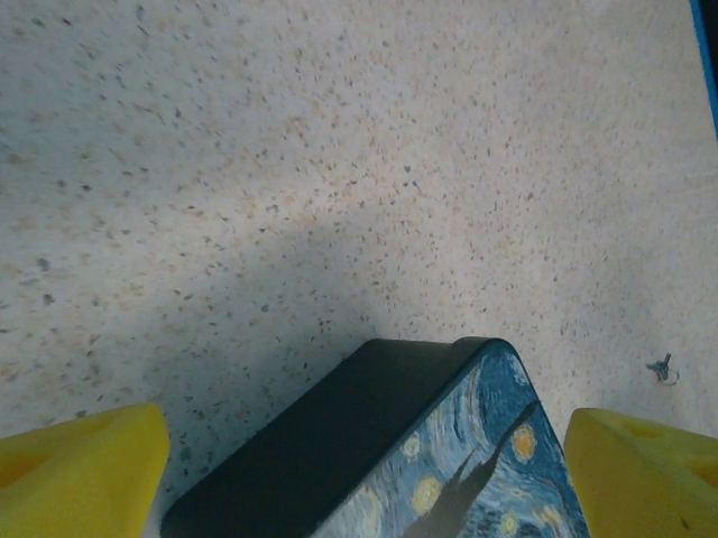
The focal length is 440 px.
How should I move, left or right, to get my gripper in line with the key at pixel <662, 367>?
Hmm, right.

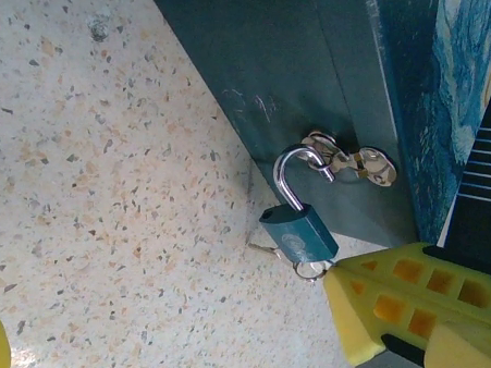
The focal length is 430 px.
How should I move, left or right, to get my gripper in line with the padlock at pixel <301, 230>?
Hmm, right.

